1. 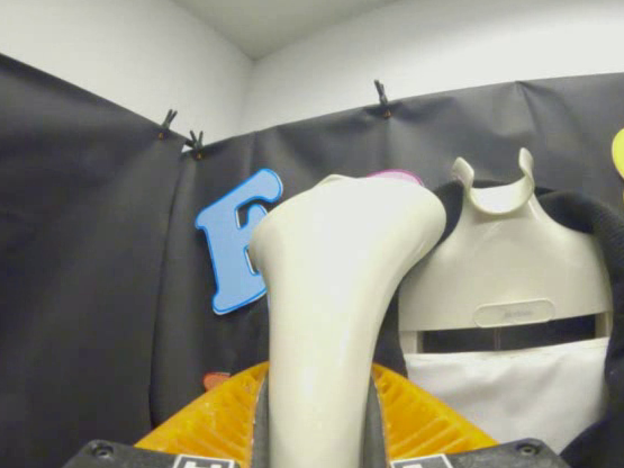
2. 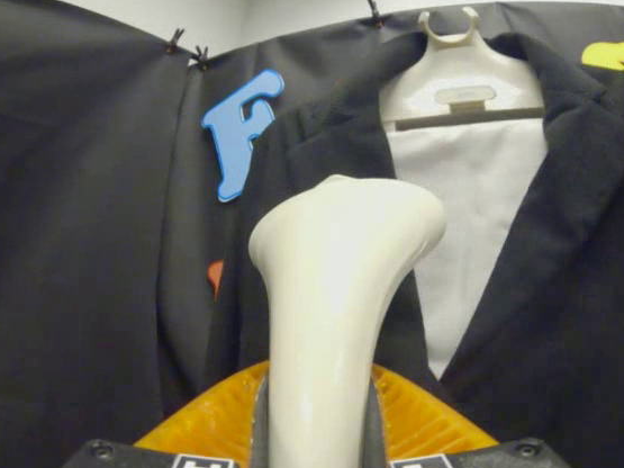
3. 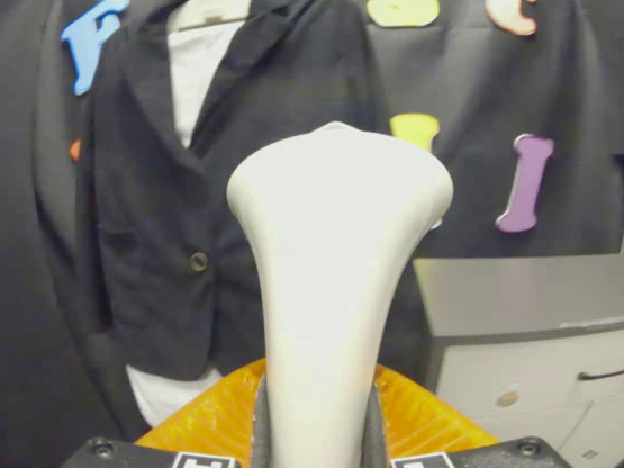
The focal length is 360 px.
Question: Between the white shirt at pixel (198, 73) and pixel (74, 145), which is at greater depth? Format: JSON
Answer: {"answer": "pixel (74, 145)"}

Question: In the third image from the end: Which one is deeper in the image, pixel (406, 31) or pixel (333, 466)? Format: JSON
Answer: {"answer": "pixel (406, 31)"}

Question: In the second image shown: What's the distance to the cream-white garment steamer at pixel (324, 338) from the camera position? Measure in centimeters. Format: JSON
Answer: {"answer_cm": 11}

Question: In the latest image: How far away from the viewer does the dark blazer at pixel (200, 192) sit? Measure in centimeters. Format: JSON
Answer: {"answer_cm": 38}

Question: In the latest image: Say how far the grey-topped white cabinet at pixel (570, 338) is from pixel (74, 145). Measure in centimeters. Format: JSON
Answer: {"answer_cm": 116}

